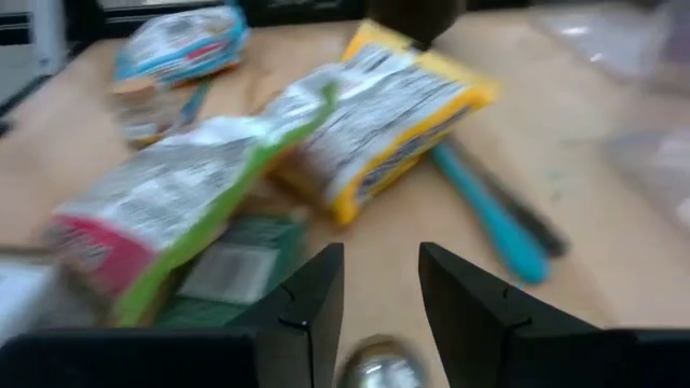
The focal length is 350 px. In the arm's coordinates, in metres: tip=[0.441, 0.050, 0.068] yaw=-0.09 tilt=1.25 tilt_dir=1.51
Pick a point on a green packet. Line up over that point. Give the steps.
Green packet: pixel (142, 221)
Spot straight below the gripper: (382, 354)
Gap right in the picture ≈ -0.079 m
Gap up in the picture ≈ 0.012 m
Picture right, in the arm's axes = (cos(yaw), sin(yaw)) = (cos(-0.09), sin(-0.09)) = (0.996, -0.090)
Picture up, in the arm's axes = (-sin(yaw), cos(yaw)) = (0.090, 0.996)
Move = gap right * picture right + gap up * picture up = -0.079 * (0.996, -0.090) + 0.012 * (0.090, 0.996) = (-0.078, 0.019) m
Target = tip + move = (0.441, 0.050) + (-0.078, 0.019) = (0.363, 0.069) m
Distance to move = sqrt((-0.078)^2 + 0.019^2) = 0.080 m
Already lined up (within 0.02 m)? 0.080 >= 0.02, so no
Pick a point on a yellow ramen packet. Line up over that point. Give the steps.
Yellow ramen packet: pixel (408, 92)
Spot straight below the gripper: (382, 354)
Gap right in the picture ≈ 0.027 m
Gap up in the picture ≈ 0.137 m
Picture right, in the arm's axes = (cos(yaw), sin(yaw)) = (cos(-0.09), sin(-0.09)) = (0.996, -0.090)
Picture up, in the arm's axes = (-sin(yaw), cos(yaw)) = (0.090, 0.996)
Move = gap right * picture right + gap up * picture up = 0.027 * (0.996, -0.090) + 0.137 * (0.090, 0.996) = (0.039, 0.134) m
Target = tip + move = (0.441, 0.050) + (0.039, 0.134) = (0.480, 0.184) m
Distance to move = sqrt(0.039^2 + 0.134^2) = 0.140 m
Already lined up (within 0.02 m)? 0.140 >= 0.02, so no
